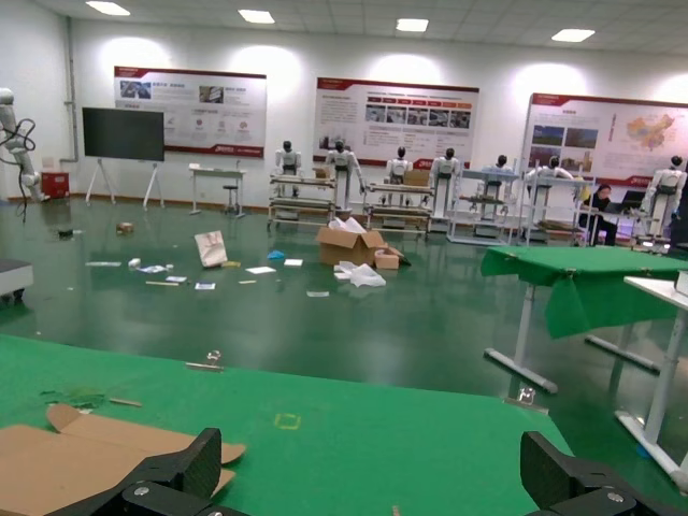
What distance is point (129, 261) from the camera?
13.895 feet

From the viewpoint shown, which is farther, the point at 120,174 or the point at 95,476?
the point at 120,174

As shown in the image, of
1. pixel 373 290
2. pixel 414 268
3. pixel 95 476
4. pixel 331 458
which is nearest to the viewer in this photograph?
pixel 95 476

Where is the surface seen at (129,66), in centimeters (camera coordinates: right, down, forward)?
(-383.5, -344.7, 737.5)

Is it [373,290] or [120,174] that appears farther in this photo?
[120,174]

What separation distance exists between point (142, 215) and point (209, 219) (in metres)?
1.05

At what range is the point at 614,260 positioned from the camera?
229.0 cm

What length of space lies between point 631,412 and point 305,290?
2505 millimetres

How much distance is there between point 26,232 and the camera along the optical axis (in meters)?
5.03

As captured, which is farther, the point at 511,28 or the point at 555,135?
the point at 555,135

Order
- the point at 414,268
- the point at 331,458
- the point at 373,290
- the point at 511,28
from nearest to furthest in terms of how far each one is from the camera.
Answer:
the point at 331,458, the point at 373,290, the point at 414,268, the point at 511,28

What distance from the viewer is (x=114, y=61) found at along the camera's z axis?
24.188 ft

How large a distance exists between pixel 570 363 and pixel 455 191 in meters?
4.53

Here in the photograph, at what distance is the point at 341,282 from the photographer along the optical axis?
13.360ft

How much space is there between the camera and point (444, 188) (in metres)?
6.97

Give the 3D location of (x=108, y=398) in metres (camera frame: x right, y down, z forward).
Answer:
(-0.392, 0.226, 0.686)

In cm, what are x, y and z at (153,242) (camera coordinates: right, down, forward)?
(-232.1, -22.2, 504.3)

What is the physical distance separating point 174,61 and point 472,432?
8.28m

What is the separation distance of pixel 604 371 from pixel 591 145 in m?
5.66

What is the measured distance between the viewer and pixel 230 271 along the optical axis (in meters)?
4.16

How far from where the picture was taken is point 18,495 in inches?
16.90

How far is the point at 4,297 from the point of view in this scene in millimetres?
2979

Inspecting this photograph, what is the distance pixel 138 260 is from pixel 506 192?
537.1cm
